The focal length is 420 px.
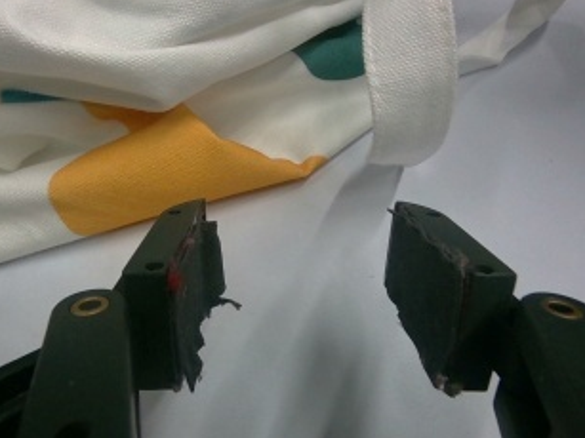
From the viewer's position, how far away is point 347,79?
0.176 m

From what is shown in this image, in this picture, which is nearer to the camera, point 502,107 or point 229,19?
point 229,19

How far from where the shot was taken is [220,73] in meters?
0.125

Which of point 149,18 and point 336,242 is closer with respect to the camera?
point 149,18

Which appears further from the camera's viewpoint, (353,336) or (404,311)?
(353,336)

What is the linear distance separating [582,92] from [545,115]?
0.030 m

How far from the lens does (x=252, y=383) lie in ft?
0.374

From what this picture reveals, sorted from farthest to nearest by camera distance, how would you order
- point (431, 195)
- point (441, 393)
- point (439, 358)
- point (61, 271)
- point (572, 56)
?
point (572, 56) > point (431, 195) > point (61, 271) > point (441, 393) > point (439, 358)

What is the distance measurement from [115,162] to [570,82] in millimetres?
217

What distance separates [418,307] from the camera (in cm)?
8.8

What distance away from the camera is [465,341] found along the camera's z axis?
0.247 feet

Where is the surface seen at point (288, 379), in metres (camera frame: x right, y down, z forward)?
(-0.001, 0.045, 0.115)

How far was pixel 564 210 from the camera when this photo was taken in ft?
0.518

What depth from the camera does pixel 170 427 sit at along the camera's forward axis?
10.6cm

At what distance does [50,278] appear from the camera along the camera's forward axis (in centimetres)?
13.4

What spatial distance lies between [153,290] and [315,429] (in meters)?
0.064

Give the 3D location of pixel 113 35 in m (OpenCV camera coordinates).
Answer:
(-0.050, -0.051, 0.112)

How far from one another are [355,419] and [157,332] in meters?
0.064

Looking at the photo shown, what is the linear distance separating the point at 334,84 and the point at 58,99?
106 millimetres

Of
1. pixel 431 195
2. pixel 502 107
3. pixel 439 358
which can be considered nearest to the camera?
pixel 439 358

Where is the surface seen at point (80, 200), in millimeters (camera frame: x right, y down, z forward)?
(-69, -6, 129)

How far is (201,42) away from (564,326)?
0.365 ft

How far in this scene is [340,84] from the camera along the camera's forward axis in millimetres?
175
